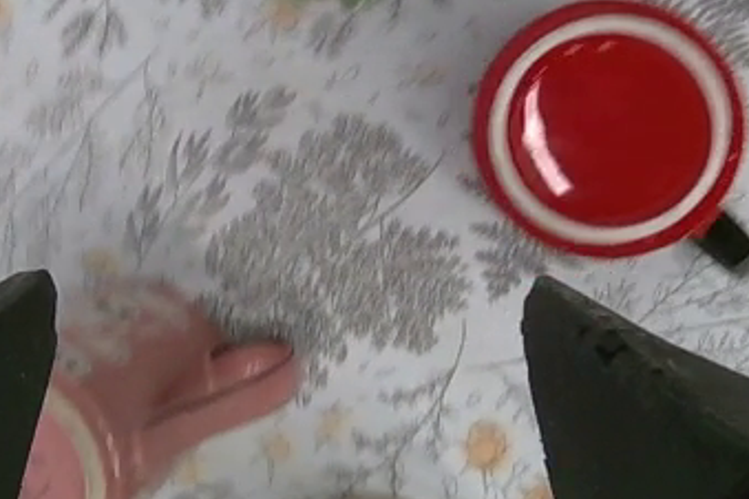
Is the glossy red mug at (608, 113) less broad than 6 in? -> yes
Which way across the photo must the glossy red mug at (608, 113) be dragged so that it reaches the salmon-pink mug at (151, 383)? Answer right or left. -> left
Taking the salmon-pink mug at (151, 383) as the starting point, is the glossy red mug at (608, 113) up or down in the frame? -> up
